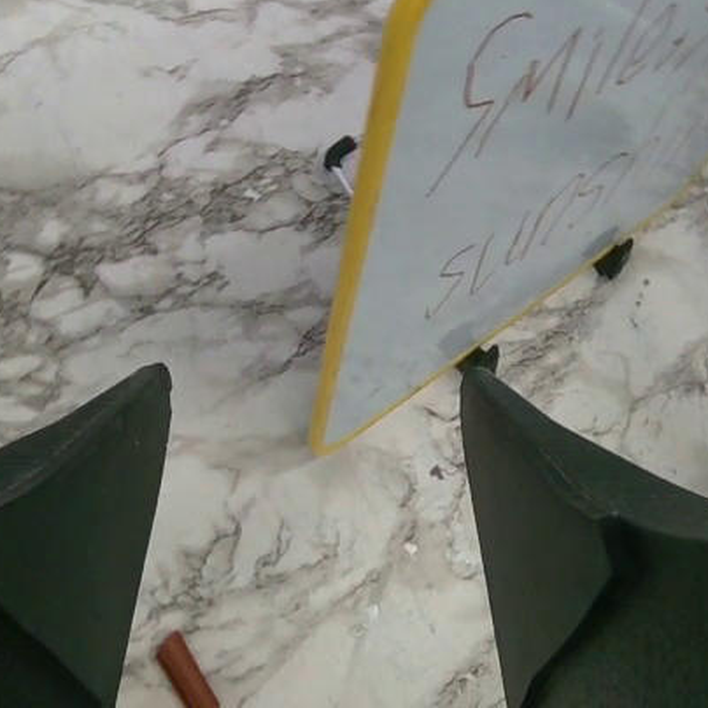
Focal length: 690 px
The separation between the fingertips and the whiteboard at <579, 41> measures 139 mm.
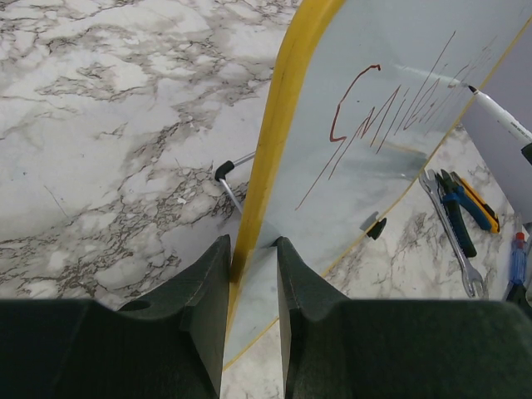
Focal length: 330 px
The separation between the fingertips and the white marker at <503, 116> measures 257 mm.
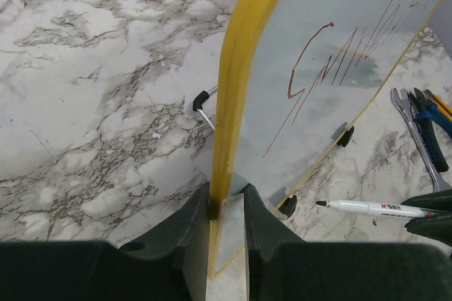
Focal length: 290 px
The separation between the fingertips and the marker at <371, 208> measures 104 mm.
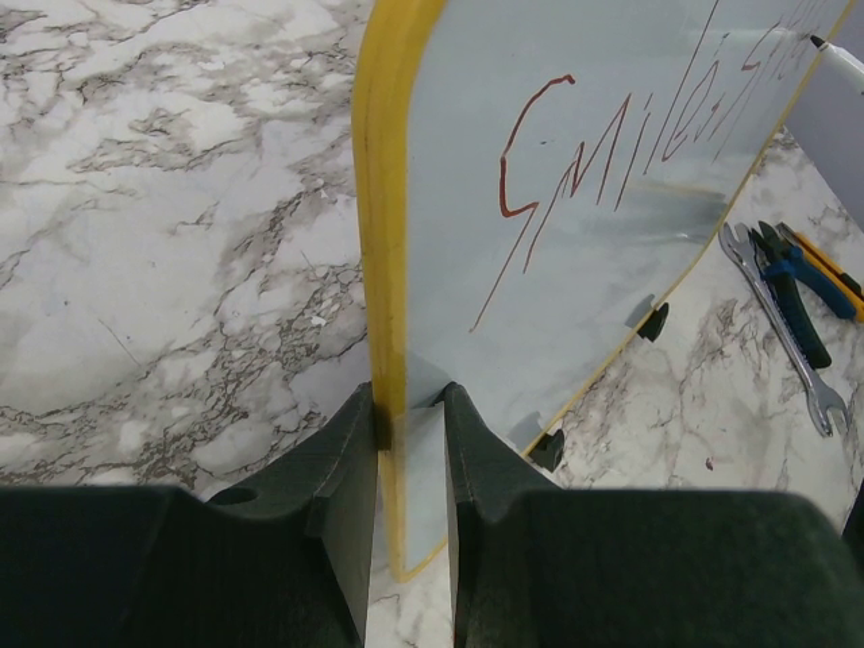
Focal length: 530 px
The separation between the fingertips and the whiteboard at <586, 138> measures 80 mm.
